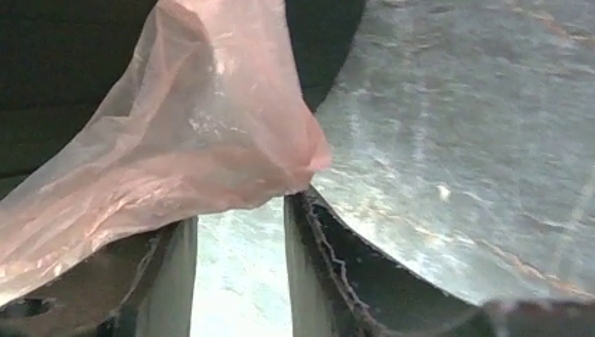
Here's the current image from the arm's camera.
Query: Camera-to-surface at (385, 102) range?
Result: Around 185 millimetres.
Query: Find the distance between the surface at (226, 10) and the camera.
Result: Approximately 107 millimetres.
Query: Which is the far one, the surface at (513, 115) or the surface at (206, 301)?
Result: The farther one is the surface at (206, 301).
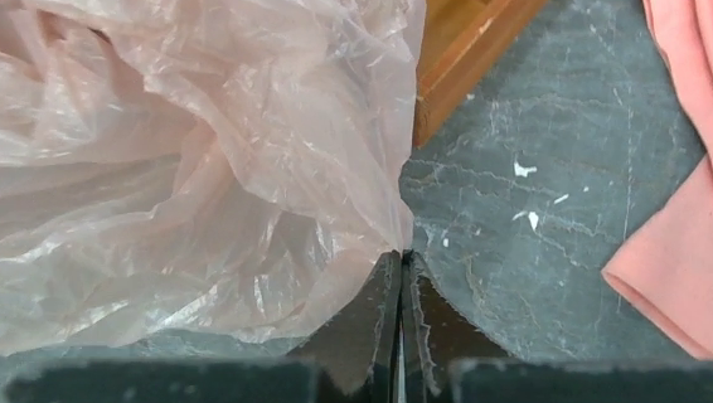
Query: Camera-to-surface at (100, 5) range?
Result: Around 141 millimetres.
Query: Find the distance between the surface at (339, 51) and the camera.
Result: Approximately 146 millimetres.
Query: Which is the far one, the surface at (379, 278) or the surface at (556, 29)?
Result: The farther one is the surface at (556, 29).
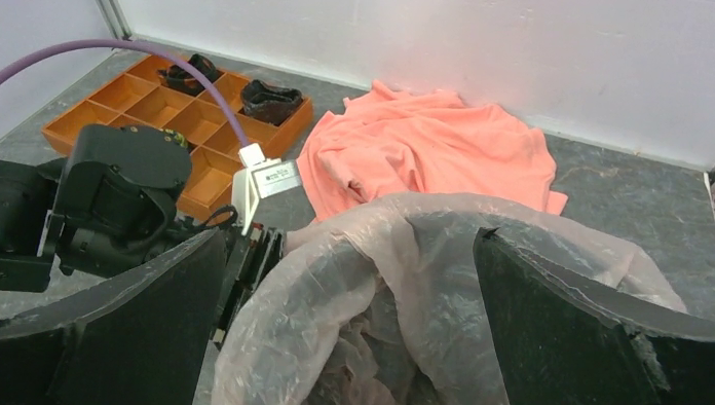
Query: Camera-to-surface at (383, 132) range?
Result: Around 710 millimetres.
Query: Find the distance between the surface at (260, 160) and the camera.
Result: Approximately 371 millimetres.
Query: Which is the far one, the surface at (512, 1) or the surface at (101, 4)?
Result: The farther one is the surface at (101, 4).
